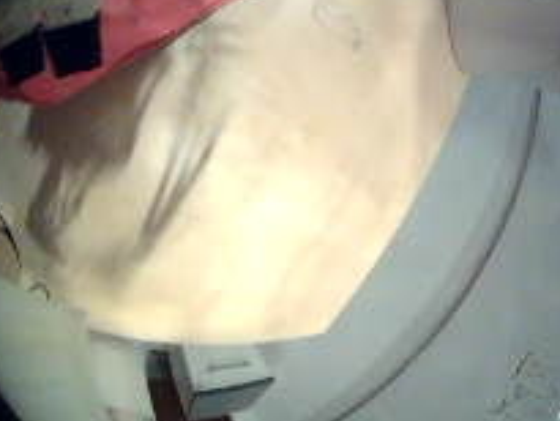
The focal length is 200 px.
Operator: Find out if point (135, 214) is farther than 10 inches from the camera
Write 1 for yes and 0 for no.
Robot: 0
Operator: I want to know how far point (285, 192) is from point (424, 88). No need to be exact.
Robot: 9 inches
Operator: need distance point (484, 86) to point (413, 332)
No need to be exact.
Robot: Looks like 41 inches.
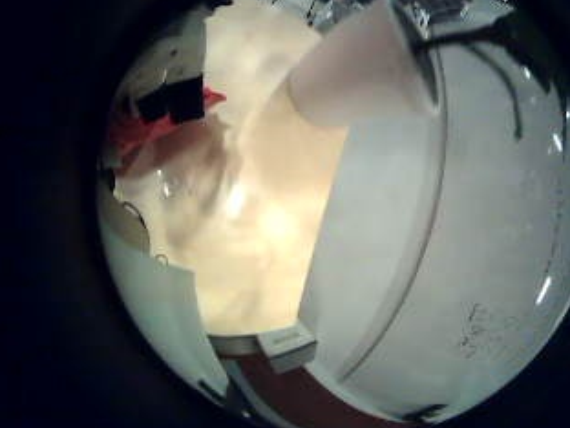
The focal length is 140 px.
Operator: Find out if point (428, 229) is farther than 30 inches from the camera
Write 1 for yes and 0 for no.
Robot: 0
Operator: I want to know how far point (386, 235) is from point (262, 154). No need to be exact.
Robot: 25 inches
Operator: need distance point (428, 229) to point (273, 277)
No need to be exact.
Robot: Looks like 23 inches.
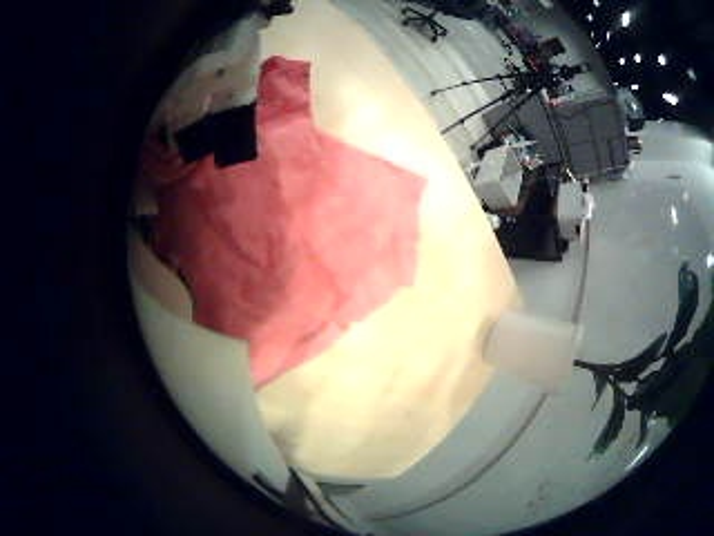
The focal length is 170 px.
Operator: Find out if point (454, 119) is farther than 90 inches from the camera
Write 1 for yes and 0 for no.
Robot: 0
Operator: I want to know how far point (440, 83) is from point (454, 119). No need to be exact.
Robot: 17 inches
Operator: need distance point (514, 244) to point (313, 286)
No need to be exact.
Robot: Looks like 58 inches.
